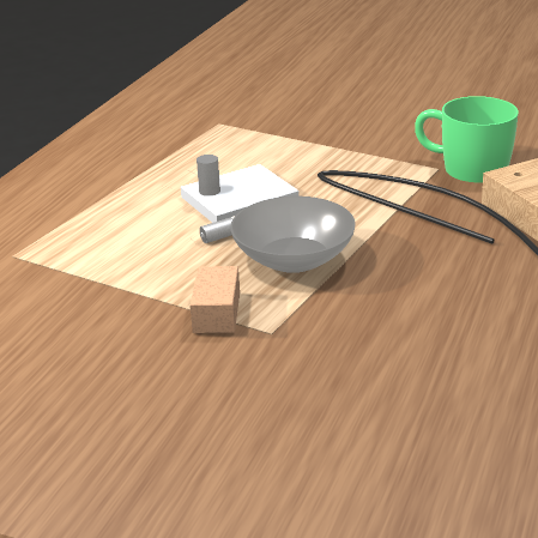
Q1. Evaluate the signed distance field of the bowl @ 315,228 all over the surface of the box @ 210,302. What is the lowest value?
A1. 2.1 cm

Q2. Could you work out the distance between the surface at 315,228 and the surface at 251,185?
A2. 12.7 cm

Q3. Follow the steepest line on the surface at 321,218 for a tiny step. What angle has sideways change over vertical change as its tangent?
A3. 39°

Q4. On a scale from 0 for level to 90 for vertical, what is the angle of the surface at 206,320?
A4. 90°

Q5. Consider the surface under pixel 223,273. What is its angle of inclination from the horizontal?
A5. 0°

